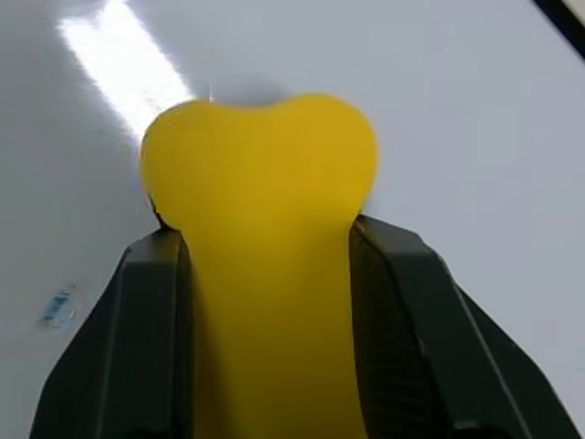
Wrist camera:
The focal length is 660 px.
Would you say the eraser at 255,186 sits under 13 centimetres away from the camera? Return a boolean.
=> True
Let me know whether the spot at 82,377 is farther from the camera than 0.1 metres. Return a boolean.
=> False
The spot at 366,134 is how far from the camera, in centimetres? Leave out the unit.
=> 10.5
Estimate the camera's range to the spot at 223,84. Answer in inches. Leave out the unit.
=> 4.7
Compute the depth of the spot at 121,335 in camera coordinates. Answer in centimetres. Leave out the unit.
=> 6.9
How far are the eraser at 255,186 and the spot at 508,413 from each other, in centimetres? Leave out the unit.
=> 4.5
